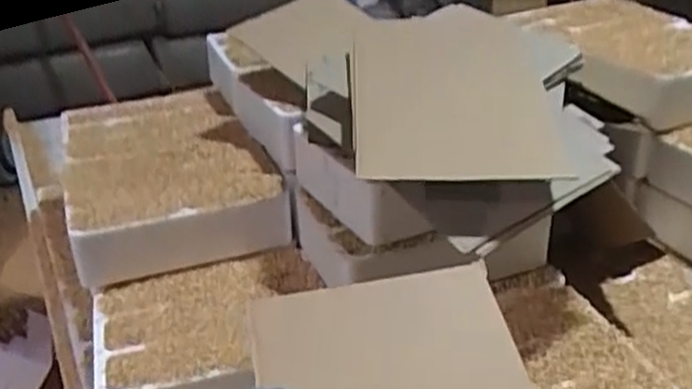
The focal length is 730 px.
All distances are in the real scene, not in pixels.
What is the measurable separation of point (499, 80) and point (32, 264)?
1.621 m

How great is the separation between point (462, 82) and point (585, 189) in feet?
0.621

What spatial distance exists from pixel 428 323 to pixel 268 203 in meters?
0.317

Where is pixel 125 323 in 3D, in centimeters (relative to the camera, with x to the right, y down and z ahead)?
(-22.8, 13.3, 75.5)

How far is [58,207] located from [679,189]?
33.60 inches

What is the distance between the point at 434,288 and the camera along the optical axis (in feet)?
1.793

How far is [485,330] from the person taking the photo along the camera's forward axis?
1.782ft

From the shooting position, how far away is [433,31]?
0.684 meters

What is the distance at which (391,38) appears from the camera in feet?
2.585

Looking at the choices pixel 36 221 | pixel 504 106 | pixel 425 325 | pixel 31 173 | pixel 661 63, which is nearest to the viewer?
pixel 425 325

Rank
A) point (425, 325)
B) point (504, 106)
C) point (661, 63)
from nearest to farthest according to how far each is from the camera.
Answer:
1. point (425, 325)
2. point (504, 106)
3. point (661, 63)

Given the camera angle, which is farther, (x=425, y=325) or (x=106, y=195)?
(x=106, y=195)

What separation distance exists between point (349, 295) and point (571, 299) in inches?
11.45

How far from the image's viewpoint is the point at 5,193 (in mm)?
2695

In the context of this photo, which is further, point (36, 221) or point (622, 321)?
point (36, 221)

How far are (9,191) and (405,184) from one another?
241.9cm

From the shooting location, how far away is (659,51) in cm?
90.0

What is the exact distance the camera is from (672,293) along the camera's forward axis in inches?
34.22

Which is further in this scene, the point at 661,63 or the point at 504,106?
the point at 661,63

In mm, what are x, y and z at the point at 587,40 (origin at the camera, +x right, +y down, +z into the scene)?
(321, -204, 972)

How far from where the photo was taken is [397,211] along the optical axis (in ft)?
2.225

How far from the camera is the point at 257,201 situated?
0.810 m

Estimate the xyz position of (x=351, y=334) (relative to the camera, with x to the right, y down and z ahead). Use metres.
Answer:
(0.004, 0.110, 0.575)
